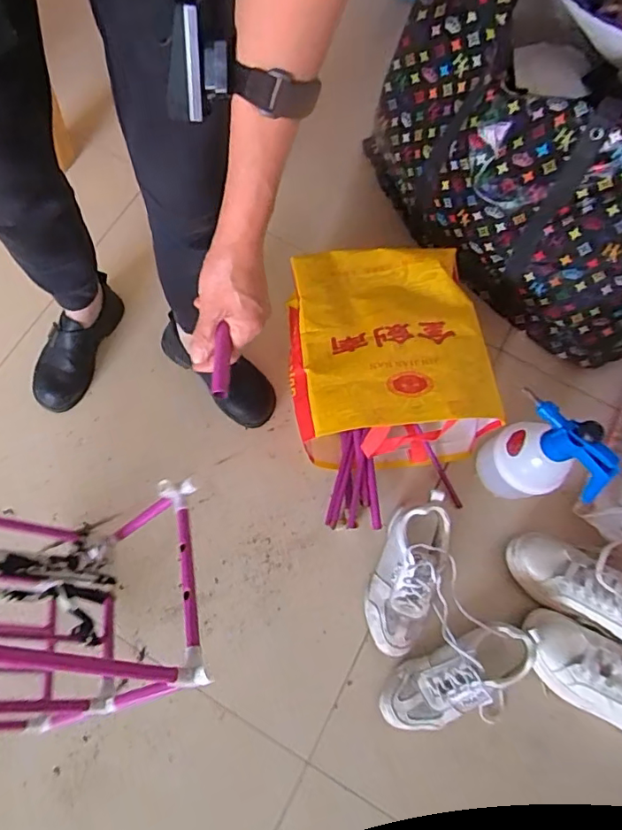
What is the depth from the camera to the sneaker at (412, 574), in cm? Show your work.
Opposite edges: (438, 492), (384, 655)
Physical size parallel to the image plane: about 27.9 cm
Size in the image = sqrt((438 - 384)^2 + (655 - 492)^2) = 172 px
Focal length: about 540 px
Depth = focal length * physical size / size in the image = 540 * 27.9 / 172 = 87.6 cm
